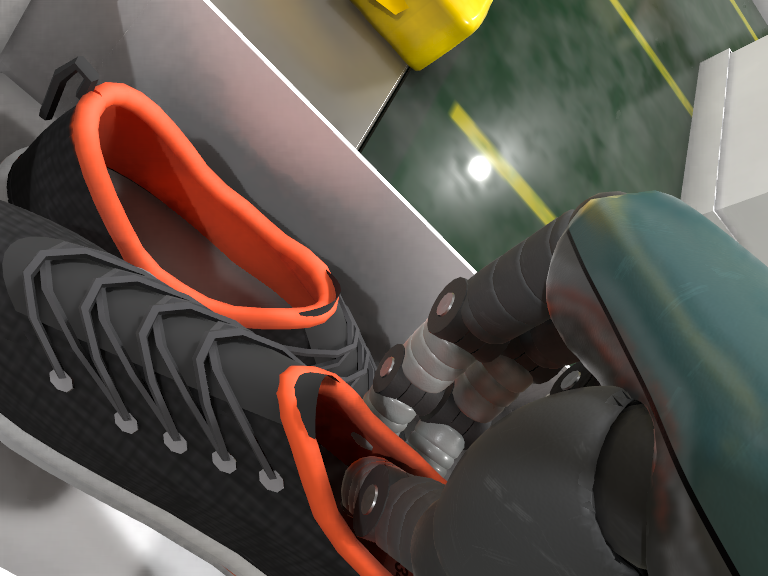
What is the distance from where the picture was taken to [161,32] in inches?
9.96

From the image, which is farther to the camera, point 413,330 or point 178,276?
point 413,330

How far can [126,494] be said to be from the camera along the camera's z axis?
0.600 ft

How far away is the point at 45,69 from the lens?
0.288 meters

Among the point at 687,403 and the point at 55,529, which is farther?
the point at 55,529

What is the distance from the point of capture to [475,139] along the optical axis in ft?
1.710

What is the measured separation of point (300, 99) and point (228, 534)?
14.8cm

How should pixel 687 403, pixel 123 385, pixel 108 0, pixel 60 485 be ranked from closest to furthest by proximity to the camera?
pixel 687 403 → pixel 123 385 → pixel 108 0 → pixel 60 485

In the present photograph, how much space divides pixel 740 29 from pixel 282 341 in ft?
3.317

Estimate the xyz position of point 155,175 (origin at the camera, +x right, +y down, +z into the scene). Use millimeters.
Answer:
(-88, -43, 280)

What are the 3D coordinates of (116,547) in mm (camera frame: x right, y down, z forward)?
(-103, 100, 278)

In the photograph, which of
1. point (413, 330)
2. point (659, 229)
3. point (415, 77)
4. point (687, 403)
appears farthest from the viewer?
point (415, 77)

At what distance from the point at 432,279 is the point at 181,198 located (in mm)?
106

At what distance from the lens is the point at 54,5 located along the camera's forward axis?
0.261 metres

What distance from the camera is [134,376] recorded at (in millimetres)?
148

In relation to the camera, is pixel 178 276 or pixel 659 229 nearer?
pixel 659 229

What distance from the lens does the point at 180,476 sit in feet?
0.521

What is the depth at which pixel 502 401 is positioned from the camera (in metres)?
0.190

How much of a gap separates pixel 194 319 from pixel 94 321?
2.0 centimetres

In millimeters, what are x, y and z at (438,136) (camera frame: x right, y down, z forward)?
(37, -103, 494)

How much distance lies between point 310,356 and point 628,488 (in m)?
0.172

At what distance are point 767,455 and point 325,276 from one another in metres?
0.192

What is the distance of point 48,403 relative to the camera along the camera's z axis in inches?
6.34
